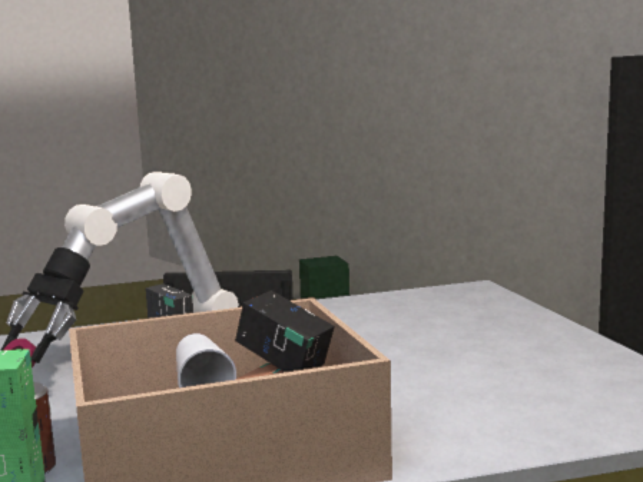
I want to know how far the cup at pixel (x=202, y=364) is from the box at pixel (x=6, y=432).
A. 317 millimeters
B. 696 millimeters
A
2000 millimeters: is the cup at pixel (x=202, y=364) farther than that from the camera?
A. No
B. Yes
A
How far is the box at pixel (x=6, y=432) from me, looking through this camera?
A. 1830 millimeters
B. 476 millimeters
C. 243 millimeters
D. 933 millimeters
D
